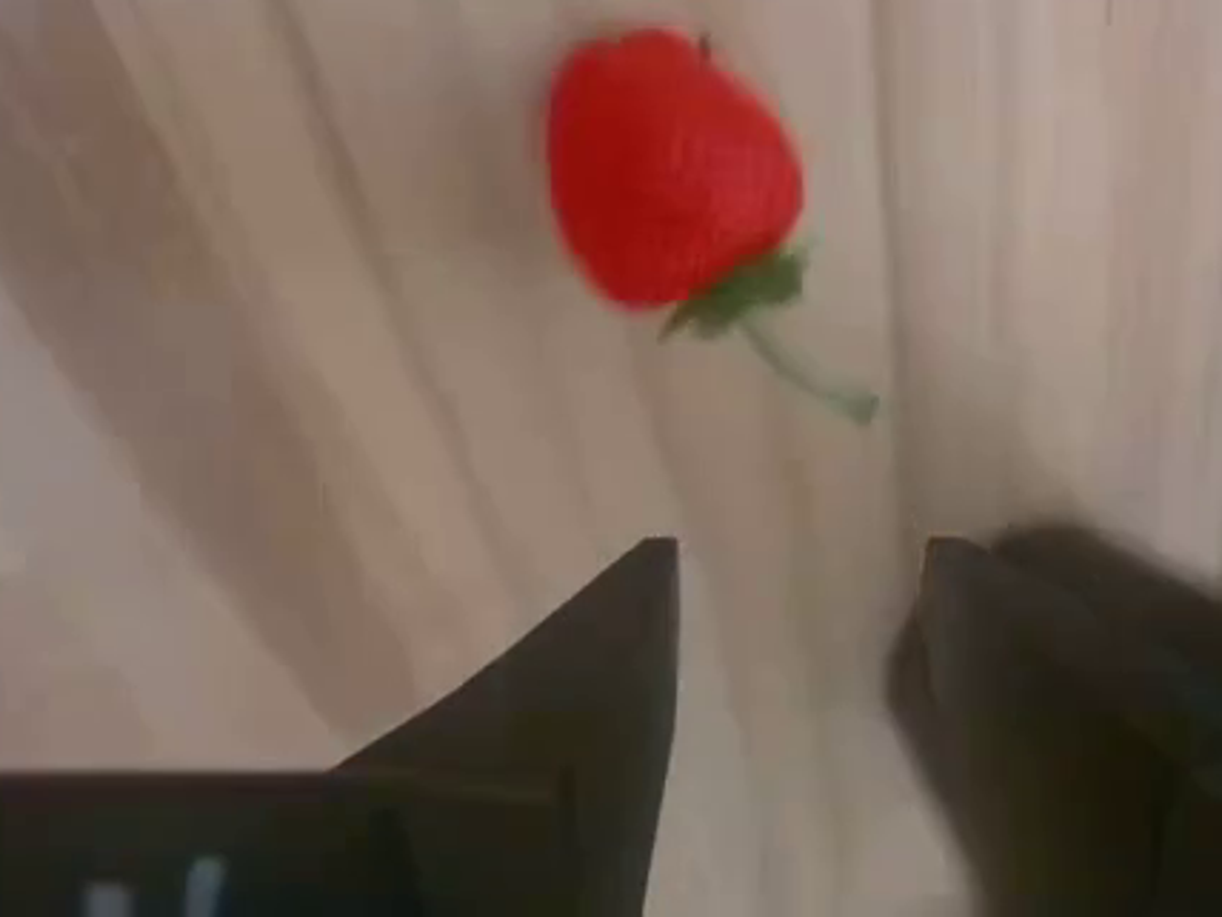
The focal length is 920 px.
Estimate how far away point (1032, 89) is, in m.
0.190
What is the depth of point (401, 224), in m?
0.151
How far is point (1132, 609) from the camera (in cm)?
19.9
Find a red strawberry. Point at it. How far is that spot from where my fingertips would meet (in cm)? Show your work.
Where the fingertips would meet: pixel (815, 568), depth ~ 10.9 cm
Red strawberry: pixel (672, 169), depth ~ 13.1 cm
Forward = object depth - fingertip depth = 13.1 - 10.9 = 2.2 cm
Right of the fingertips ~ -1.8 cm
Down from the fingertips ~ -5.3 cm
Total distance = sqrt(forward**2 + right**2 + down**2) = sqrt(2.2**2 + (-1.8)**2 + (-5.3)**2) = 6.0 cm
